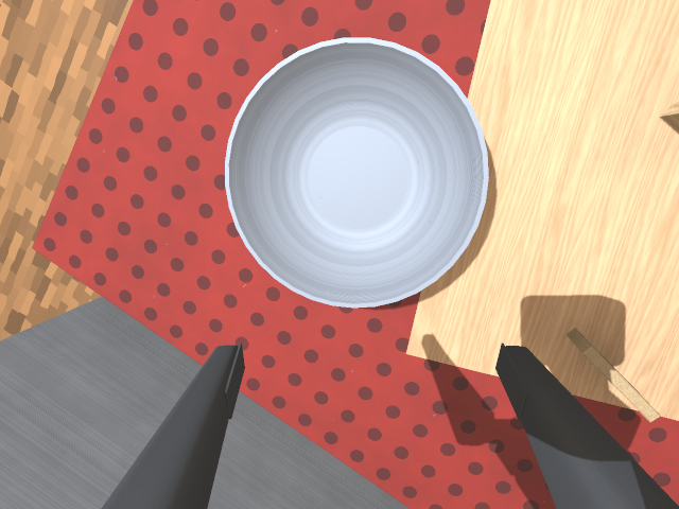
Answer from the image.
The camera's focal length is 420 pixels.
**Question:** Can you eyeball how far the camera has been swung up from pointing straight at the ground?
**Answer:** 16 degrees

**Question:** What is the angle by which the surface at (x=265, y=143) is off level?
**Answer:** 45 degrees

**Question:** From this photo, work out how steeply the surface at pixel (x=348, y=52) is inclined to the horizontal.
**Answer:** 59 degrees

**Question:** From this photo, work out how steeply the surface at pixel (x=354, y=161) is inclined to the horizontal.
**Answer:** 0 degrees

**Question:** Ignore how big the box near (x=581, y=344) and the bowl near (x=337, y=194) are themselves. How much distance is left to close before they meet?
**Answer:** 10.8 centimeters

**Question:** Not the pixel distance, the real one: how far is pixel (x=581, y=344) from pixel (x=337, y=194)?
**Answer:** 20.4 centimeters

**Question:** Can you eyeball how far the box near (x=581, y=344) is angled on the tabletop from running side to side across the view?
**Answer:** 44 degrees

